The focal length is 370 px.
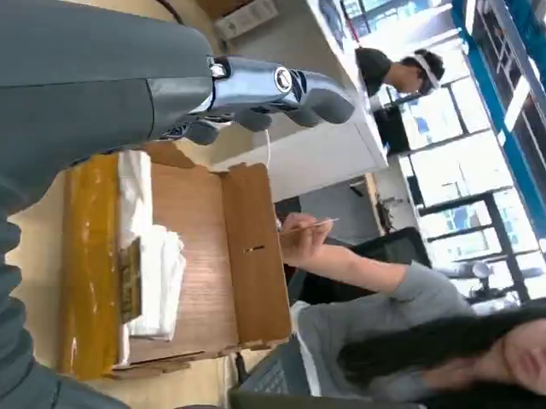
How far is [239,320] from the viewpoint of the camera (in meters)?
0.377

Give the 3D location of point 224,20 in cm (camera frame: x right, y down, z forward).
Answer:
(-9.8, -37.4, 74.8)

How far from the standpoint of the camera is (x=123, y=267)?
0.881 feet

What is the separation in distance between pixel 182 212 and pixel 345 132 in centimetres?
33.1

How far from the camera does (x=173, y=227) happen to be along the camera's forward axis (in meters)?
0.349

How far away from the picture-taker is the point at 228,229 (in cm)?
40.3

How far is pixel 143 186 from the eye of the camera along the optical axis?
0.302m

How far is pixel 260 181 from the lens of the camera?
0.396 metres

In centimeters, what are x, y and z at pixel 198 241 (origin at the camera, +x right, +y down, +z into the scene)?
(-7.5, 3.7, 36.9)

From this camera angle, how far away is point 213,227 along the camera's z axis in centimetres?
39.1

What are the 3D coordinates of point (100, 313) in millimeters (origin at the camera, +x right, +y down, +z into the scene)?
(-128, 81, 268)

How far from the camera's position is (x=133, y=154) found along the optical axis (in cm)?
30.9

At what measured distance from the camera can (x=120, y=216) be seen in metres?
0.287
